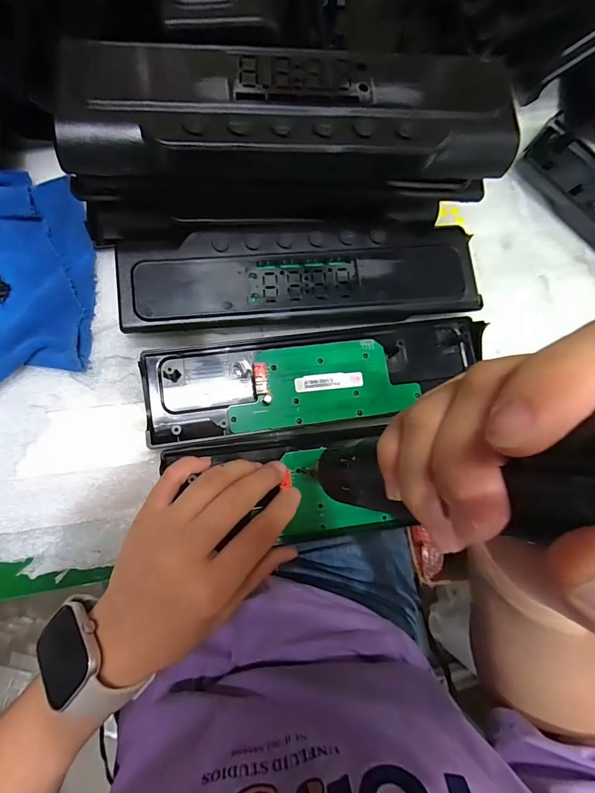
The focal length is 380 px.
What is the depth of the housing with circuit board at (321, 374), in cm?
26.7
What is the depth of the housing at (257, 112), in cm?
21.2
